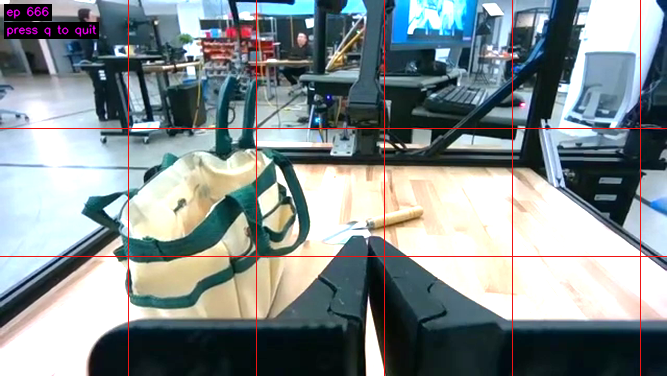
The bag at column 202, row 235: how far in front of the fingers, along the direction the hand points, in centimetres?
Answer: 11.0 cm
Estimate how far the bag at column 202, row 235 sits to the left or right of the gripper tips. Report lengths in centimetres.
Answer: Left 10.2 cm
